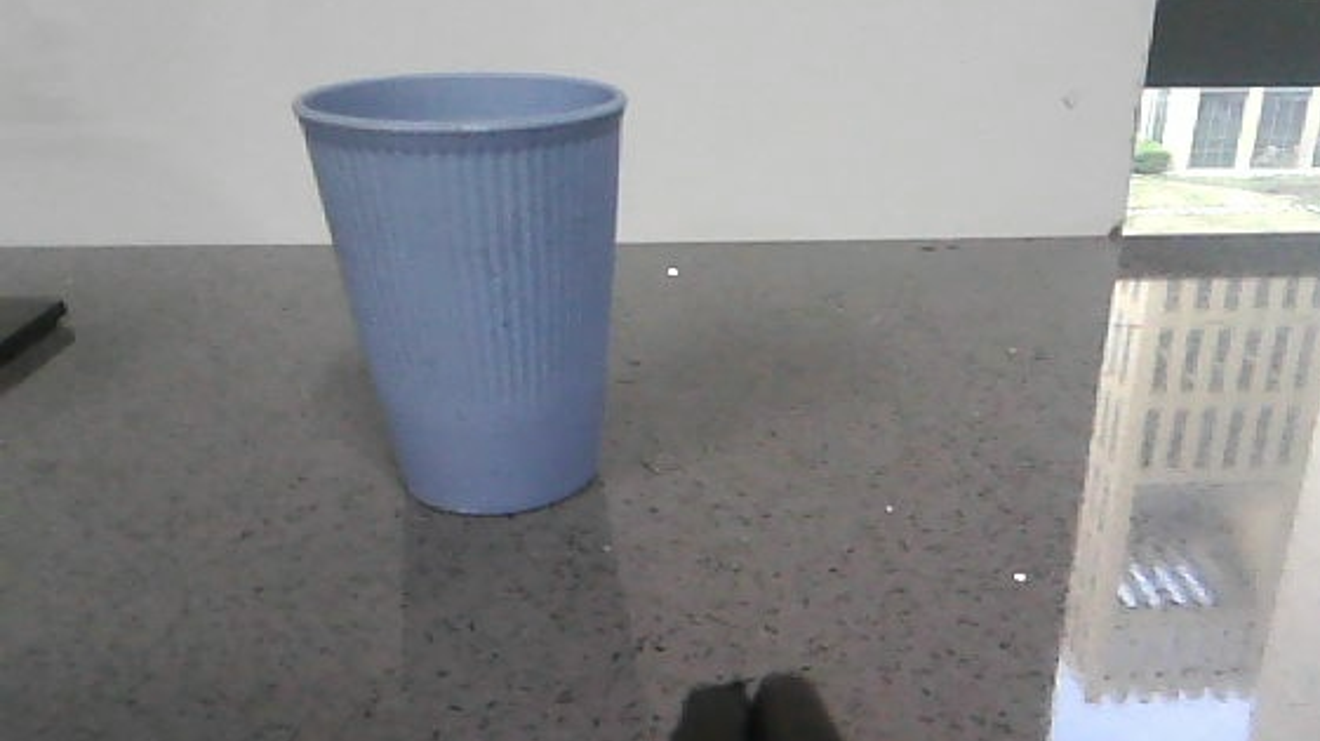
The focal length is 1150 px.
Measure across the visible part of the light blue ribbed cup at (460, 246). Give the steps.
Real size ~ 12.0 cm
Edge pixels: (460, 74), (460, 511)
Apparent size = 511 - 74 = 437 px
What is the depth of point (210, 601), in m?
0.280
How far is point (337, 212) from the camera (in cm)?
27.8
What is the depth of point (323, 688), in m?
0.250
